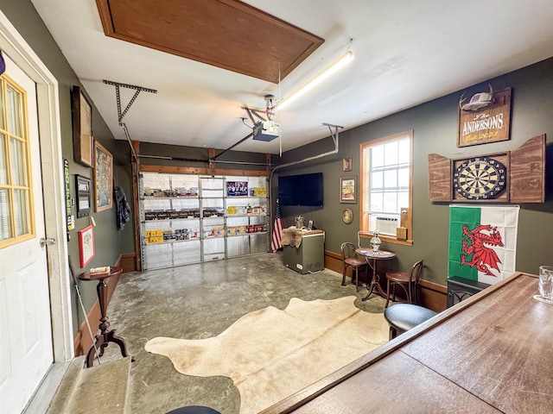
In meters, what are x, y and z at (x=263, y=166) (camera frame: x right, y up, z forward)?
(-0.38, 1.13, 6.49)

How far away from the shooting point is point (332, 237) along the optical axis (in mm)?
4793

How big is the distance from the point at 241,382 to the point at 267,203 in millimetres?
4873

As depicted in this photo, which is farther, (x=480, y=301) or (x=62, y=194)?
(x=62, y=194)

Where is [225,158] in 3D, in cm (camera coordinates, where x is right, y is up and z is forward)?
(-133, 126, 594)

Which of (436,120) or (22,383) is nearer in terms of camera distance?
(22,383)

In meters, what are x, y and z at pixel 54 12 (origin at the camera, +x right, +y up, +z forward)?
(-1.48, 1.30, 1.54)

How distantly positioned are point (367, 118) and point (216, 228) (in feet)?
13.7

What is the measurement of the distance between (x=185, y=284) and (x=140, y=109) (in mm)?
2959

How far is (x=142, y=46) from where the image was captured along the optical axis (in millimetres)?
1836

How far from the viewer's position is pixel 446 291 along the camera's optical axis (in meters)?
2.93

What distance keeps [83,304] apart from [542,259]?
175 inches

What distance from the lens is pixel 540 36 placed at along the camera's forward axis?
5.97 ft

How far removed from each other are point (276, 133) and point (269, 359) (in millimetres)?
2616

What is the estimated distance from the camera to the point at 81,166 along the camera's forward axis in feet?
7.73

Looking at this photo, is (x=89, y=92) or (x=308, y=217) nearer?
(x=89, y=92)

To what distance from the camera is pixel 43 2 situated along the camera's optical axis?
1.46 m

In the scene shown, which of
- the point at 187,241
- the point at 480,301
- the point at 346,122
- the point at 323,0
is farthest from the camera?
the point at 187,241

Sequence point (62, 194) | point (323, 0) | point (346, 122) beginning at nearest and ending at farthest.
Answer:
1. point (323, 0)
2. point (62, 194)
3. point (346, 122)

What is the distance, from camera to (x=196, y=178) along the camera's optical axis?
5.58 m

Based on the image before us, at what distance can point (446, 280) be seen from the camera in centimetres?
290

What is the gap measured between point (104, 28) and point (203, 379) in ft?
9.26

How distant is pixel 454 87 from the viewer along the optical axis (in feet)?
8.70
